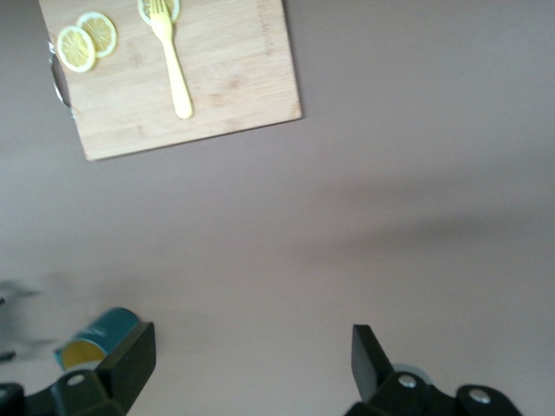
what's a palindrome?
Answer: A palindrome is a word or phrase that reads the same forwards and backwards, like "level".
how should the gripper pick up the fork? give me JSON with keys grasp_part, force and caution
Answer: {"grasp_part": "handle", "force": "light", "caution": "avoid dragging the lemon slice near the tines"}
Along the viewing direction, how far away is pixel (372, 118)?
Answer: From the viewpoint of this photo, pixel (372, 118) is 18.3 in away.
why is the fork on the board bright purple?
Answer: It's pale yellow, not purple.
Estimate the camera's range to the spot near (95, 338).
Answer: The camera's distance to the spot near (95, 338) comes out to 19.5 in.
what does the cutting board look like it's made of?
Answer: Wood, possibly bamboo
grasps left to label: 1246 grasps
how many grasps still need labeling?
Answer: 1246 grasps
